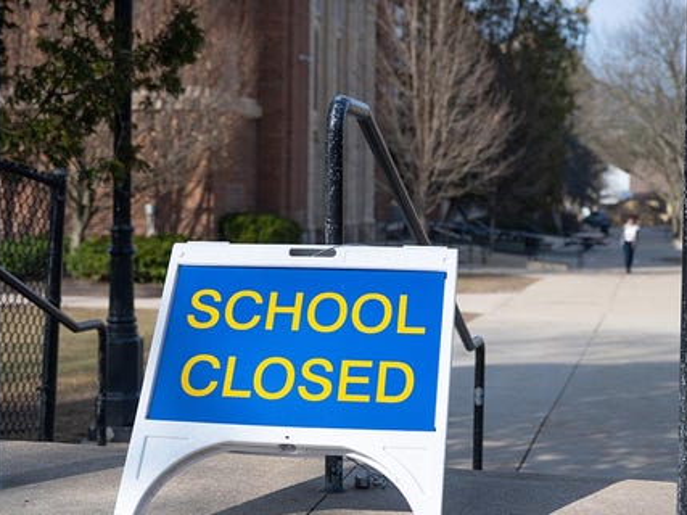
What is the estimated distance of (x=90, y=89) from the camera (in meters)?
9.25

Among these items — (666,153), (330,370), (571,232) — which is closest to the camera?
(330,370)

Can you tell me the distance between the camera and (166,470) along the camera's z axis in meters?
4.46

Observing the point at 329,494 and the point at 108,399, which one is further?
the point at 108,399

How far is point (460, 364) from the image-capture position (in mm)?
13693

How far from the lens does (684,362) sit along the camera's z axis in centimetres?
436

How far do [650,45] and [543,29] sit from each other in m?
11.8

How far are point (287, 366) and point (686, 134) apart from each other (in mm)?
1615

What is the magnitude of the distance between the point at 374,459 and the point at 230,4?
26934 millimetres

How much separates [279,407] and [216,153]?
84.4 feet

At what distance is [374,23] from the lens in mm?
39936

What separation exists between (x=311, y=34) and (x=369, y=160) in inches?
335

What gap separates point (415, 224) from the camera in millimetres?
5730

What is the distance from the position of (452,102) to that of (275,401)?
29.8 meters

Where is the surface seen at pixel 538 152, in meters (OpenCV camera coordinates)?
(6.58, -3.56, 42.74)

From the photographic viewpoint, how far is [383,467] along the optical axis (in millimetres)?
4347

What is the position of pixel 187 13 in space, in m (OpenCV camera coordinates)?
(-1.21, -1.89, 9.81)

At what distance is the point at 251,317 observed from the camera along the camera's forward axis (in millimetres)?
4688

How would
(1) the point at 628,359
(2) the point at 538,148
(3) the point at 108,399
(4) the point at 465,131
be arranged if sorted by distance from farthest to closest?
(2) the point at 538,148
(4) the point at 465,131
(1) the point at 628,359
(3) the point at 108,399

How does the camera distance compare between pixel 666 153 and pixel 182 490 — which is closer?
pixel 182 490

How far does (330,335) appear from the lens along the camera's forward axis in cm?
461

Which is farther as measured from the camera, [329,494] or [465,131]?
[465,131]

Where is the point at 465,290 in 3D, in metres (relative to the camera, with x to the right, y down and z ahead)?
(2.60, 0.70, 26.84)
